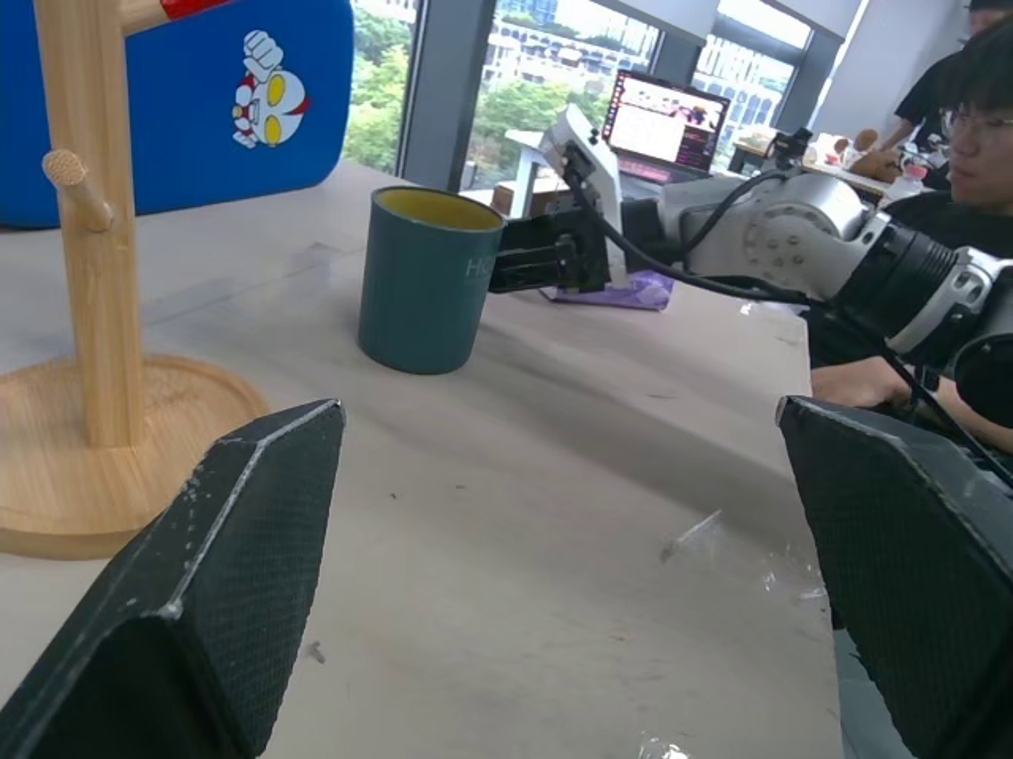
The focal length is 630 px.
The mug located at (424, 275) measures 7 centimetres across.
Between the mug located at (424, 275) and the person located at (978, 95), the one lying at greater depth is the person.
